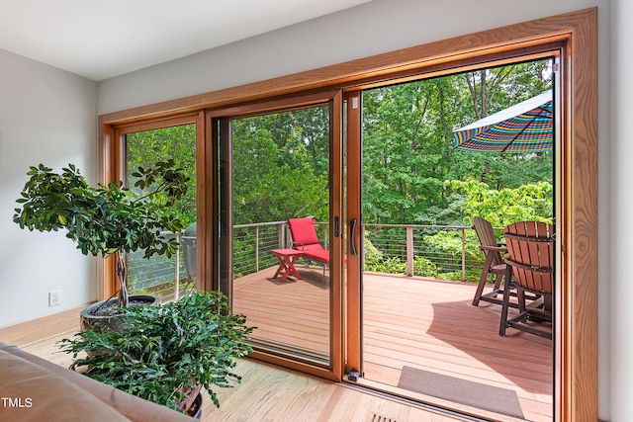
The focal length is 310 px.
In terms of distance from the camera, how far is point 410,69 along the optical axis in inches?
72.5

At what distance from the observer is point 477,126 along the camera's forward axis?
297 centimetres

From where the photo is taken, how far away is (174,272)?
2918mm

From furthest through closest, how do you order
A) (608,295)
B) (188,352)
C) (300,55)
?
(300,55)
(608,295)
(188,352)

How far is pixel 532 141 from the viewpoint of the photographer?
3.22 metres

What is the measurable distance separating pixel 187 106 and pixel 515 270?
120 inches

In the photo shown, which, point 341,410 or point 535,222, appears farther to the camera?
point 535,222

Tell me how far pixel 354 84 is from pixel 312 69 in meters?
0.31

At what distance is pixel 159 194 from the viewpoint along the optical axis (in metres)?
2.82

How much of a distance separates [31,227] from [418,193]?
529 centimetres

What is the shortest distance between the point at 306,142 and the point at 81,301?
2.86 metres

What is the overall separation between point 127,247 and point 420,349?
2318mm

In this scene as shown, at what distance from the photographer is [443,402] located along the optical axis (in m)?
1.80

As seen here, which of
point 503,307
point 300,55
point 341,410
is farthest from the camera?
point 503,307

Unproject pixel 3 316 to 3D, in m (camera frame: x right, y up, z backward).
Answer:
(-2.62, -0.89, -2.59)

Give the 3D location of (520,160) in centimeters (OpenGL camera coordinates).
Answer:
(316, 78, -479)

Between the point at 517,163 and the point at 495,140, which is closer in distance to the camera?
the point at 495,140

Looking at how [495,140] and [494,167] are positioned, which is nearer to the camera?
[495,140]

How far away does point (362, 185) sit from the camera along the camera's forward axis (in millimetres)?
2018

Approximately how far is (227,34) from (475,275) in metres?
4.50

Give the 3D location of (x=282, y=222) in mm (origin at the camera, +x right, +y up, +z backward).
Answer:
(-248, -86, -2252)

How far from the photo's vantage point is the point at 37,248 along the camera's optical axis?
2.80 m

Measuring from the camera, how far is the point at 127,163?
3.25m
